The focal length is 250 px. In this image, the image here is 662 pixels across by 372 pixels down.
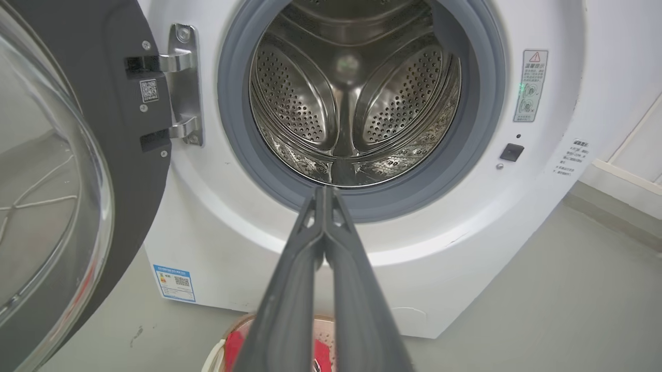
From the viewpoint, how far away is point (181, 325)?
52.2 cm

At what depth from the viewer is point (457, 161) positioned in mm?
344

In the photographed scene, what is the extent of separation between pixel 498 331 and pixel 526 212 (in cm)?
46.5

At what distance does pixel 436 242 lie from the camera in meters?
0.411

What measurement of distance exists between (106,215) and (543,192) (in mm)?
474

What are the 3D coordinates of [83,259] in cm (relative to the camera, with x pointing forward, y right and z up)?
(19.0, -19.0, -6.2)

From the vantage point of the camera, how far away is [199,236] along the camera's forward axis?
41.8 cm

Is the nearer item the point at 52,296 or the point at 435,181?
the point at 52,296

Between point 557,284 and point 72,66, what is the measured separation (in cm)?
119.6

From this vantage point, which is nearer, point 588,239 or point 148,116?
point 148,116

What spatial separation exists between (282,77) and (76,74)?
519mm

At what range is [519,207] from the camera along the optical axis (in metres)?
0.354

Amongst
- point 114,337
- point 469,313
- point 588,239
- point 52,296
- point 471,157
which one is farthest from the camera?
point 588,239

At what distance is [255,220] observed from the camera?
422 millimetres

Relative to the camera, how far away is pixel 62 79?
0.183 metres

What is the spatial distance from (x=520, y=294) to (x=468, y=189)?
2.033ft

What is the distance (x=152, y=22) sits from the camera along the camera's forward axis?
0.848 ft

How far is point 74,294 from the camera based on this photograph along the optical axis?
189 millimetres

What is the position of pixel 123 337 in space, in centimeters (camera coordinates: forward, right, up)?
(48.5, -40.4, -31.3)

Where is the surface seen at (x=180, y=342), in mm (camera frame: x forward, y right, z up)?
(497, -295, -325)

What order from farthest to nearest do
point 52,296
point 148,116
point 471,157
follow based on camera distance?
point 471,157 → point 148,116 → point 52,296

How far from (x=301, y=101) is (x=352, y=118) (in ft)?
0.484
